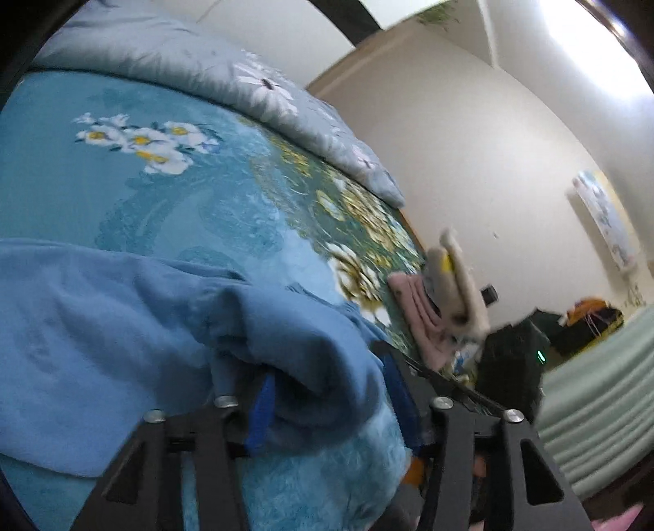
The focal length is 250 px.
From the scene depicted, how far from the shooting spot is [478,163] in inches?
69.87

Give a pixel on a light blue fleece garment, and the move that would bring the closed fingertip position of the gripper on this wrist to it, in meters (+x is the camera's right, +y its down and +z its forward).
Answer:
(122, 326), offset (-0.135, -0.010, -0.009)

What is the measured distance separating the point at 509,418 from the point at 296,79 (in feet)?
6.84

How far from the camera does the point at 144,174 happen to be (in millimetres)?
197

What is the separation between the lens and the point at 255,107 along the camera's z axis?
1.419 ft

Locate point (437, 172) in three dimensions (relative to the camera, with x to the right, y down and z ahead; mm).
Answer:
(987, -1077, 2006)

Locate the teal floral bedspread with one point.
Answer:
(82, 184)

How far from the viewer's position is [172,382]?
5.21 inches

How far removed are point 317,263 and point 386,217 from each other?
58.5 centimetres

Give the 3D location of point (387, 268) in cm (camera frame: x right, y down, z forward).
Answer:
(13.2, -4.7, 57.7)

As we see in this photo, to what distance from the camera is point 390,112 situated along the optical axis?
2220 millimetres

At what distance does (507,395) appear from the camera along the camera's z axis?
0.15 metres

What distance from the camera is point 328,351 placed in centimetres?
11.0

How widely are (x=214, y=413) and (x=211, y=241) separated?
204 mm

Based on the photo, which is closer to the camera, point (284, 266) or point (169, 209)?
point (169, 209)

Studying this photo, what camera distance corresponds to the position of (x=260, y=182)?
35.9 cm

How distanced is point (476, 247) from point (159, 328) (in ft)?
7.27

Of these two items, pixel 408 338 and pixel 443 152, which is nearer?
pixel 408 338
